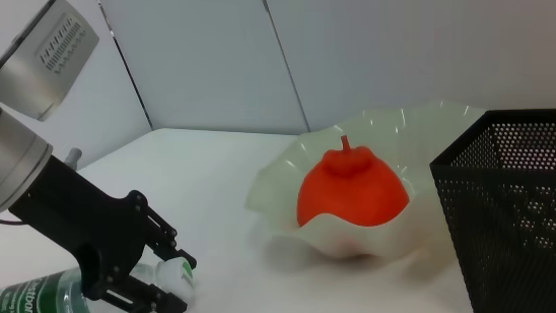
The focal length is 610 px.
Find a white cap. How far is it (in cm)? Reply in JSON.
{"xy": [181, 271], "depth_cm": 46.2}
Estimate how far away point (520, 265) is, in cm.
32.3
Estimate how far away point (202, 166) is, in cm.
81.3
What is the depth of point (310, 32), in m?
0.712
